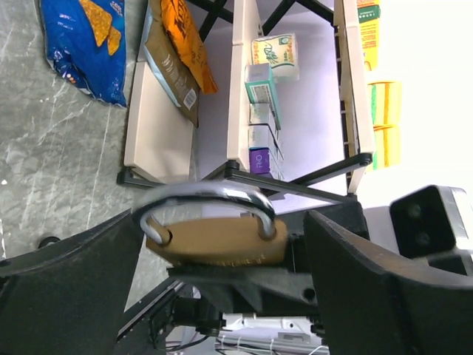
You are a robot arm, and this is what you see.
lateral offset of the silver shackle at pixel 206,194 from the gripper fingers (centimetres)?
Left: 0.4cm

